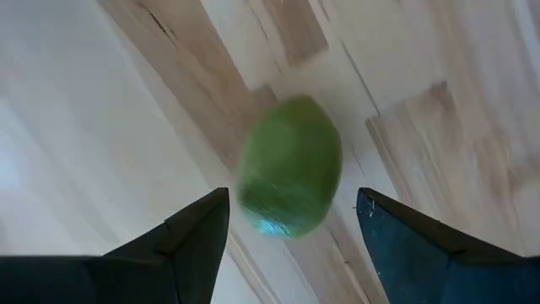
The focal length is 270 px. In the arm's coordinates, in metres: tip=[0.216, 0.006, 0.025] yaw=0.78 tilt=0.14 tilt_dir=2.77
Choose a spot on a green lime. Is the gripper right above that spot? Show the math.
Green lime: at (289, 171)
Going straight down, the gripper lands at: (297, 202)
Error right in the picture ~ -0.003 m
Error up in the picture ~ 0.013 m
Picture right, in the arm's axes = (cos(yaw), sin(yaw)) = (cos(0.78), sin(0.78)) = (0.711, 0.703)
Picture up, in the arm's axes = (-sin(yaw), cos(yaw)) = (-0.703, 0.711)
Move = error right * picture right + error up * picture up = -0.003 * (0.711, 0.703) + 0.013 * (-0.703, 0.711) = (-0.011, 0.007) m
New position = tip + move = (0.216, 0.006) + (-0.011, 0.007) = (0.205, 0.013) m
Distance to move = sqrt((-0.011)**2 + 0.007**2) = 0.013 m
Lined up (within 0.02 m)? 0.013 < 0.02, so yes
